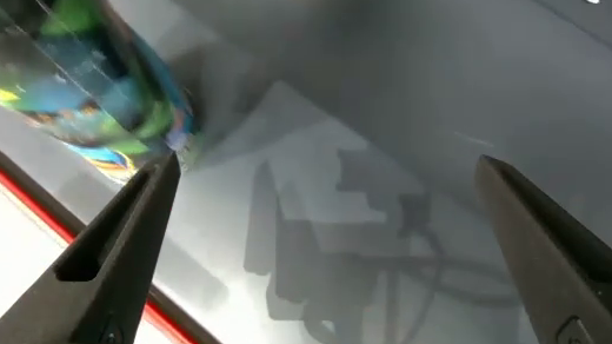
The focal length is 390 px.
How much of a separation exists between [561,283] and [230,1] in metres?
0.261

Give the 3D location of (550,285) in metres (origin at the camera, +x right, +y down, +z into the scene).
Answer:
(0.055, 0.026, 0.087)

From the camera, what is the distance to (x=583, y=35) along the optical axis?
259 millimetres

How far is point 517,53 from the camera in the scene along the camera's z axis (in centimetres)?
26.1

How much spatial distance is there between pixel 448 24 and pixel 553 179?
12.4cm

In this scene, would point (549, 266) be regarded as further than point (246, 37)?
No

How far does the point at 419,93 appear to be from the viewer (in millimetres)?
255

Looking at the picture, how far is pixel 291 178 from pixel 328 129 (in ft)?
0.135

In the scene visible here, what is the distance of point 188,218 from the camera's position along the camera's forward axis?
9.09 inches

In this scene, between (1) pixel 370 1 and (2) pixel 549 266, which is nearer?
(2) pixel 549 266

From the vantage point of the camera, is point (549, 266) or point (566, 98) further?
point (566, 98)

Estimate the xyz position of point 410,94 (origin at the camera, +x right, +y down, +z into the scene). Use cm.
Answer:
(6.9, -5.1, 25.5)

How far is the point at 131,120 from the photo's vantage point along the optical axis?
0.572 ft

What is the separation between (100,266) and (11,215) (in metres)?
0.198

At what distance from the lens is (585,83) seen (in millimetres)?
255

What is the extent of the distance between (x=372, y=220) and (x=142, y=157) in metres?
0.135

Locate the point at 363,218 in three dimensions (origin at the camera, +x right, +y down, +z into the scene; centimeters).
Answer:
(3.5, 2.8, 23.4)

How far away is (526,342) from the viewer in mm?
218

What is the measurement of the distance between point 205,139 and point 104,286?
0.581ft

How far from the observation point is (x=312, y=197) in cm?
23.7

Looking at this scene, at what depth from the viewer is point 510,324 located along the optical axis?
22.0 cm
